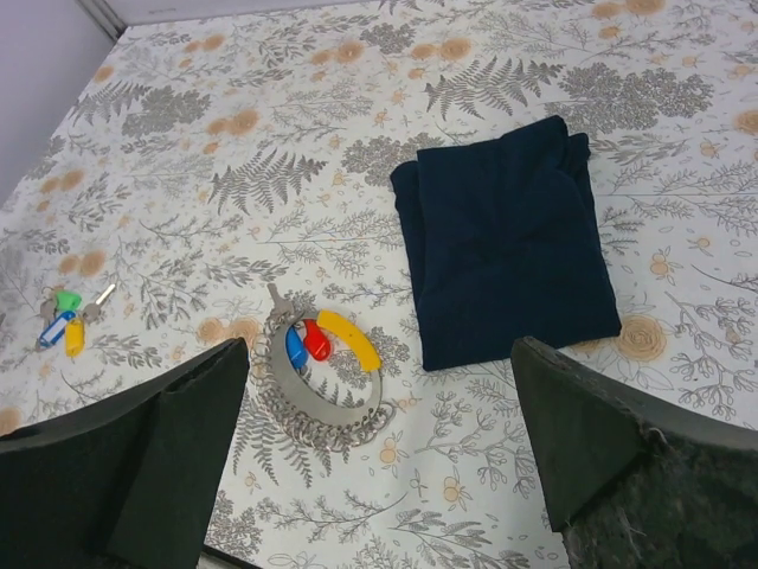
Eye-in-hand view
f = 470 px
Would pulling the dark navy cloth at pixel (499, 222) to the right bring it closer to the centre of the photo? -> no
Suppose the dark navy cloth at pixel (499, 222) gets flicked horizontally so it crosses the whole picture before leaving. Does it go left or right? -> left
